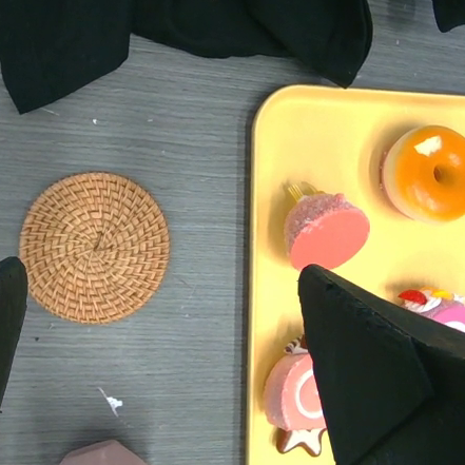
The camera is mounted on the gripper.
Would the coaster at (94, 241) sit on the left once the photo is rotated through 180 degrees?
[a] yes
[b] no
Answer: [b] no
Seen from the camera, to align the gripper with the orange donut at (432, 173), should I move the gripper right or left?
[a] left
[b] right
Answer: [b] right
